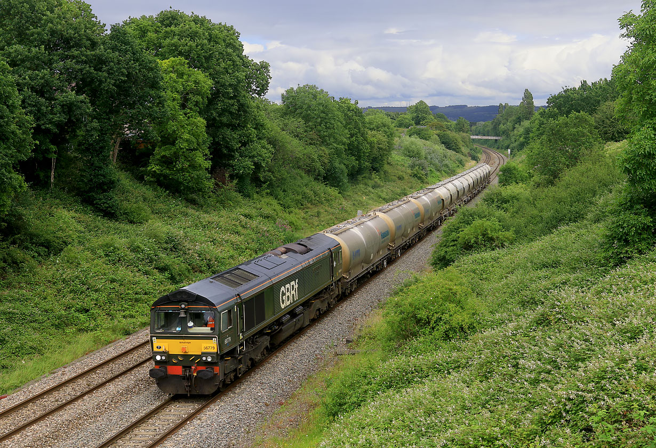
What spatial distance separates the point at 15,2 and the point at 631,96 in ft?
97.8

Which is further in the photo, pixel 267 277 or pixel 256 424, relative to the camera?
pixel 267 277

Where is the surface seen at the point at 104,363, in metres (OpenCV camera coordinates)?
(-8.33, 5.19, 17.67)

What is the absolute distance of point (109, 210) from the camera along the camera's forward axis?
28.6 meters

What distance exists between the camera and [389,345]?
16.5 m

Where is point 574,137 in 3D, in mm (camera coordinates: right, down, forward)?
(20363, -7133, 39094)

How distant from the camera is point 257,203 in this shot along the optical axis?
4069 centimetres

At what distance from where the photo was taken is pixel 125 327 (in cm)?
2095

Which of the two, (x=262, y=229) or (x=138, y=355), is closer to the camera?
(x=138, y=355)

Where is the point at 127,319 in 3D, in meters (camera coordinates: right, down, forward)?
(-9.10, 4.35, 21.45)

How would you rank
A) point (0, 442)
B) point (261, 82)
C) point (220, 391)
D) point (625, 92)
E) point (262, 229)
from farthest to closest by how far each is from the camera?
point (261, 82)
point (262, 229)
point (625, 92)
point (220, 391)
point (0, 442)

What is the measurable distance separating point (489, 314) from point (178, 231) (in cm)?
2004

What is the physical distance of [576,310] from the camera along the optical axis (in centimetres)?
1331

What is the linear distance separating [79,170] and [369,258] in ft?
61.5

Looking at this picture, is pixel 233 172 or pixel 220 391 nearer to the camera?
pixel 220 391

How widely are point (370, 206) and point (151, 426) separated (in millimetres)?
43758

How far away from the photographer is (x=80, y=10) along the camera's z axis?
2747cm

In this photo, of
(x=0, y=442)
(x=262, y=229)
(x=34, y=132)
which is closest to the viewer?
(x=0, y=442)

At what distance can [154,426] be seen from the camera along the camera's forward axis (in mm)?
13656

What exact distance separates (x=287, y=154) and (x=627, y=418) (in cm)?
4267

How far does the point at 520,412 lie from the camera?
944 cm

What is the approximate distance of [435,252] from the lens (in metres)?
30.1

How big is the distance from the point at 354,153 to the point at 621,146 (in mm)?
31741
